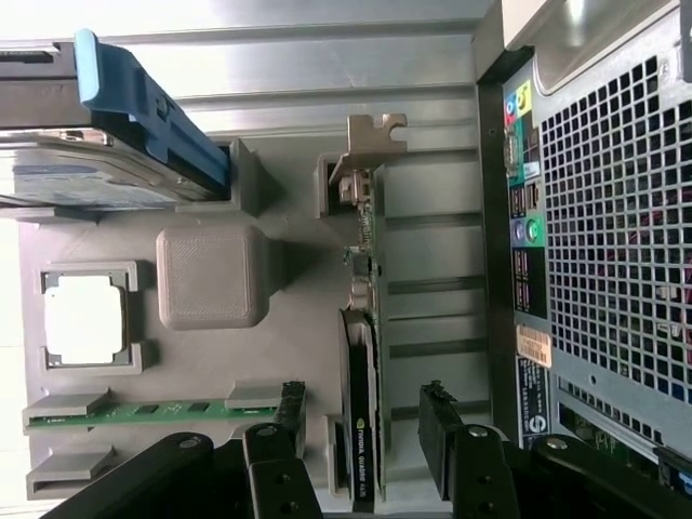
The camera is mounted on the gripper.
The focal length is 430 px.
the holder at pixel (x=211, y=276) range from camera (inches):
4.6
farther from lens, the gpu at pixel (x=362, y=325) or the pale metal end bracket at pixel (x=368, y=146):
gpu
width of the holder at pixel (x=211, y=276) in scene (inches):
1.2
